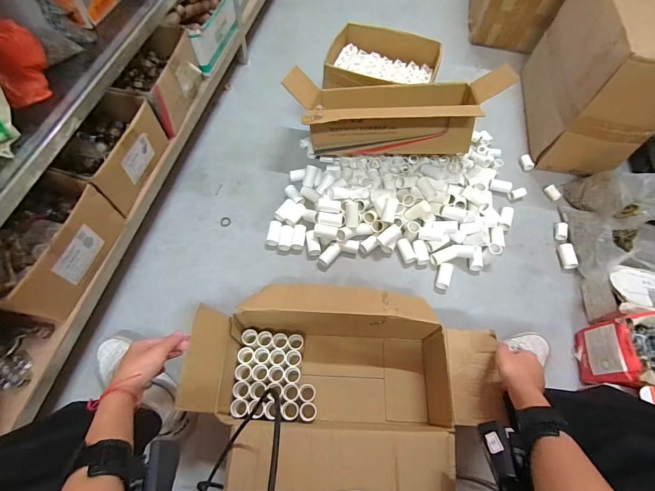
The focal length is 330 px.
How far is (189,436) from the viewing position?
587mm

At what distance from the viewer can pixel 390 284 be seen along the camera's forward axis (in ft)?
2.51

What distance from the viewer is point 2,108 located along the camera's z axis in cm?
44.5

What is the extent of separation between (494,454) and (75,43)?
835 millimetres

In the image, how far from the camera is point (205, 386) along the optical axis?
1.620ft

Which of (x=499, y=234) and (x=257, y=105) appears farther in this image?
(x=257, y=105)

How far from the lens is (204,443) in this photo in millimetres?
602

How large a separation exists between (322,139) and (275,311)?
44.1cm

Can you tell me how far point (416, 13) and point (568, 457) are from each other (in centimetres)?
132.3

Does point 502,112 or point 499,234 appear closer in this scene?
point 499,234

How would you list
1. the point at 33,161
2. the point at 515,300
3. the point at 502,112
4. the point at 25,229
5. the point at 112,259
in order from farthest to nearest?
1. the point at 502,112
2. the point at 515,300
3. the point at 112,259
4. the point at 25,229
5. the point at 33,161

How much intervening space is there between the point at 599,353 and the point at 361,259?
500 mm

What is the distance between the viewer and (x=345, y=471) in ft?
1.50

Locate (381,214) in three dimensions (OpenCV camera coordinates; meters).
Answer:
(0.125, -0.072, 0.773)

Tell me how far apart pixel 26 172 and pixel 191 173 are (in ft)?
1.37

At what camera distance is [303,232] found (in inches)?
30.96

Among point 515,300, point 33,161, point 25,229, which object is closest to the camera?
point 33,161

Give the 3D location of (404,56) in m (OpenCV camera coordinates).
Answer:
(0.237, -0.579, 1.029)

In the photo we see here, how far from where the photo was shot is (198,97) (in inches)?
33.54

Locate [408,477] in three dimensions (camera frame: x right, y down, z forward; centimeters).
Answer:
(11.5, 33.0, 46.0)

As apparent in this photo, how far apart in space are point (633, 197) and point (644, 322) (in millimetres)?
271

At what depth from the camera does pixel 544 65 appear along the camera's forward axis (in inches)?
36.66

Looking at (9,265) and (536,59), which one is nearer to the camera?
(9,265)
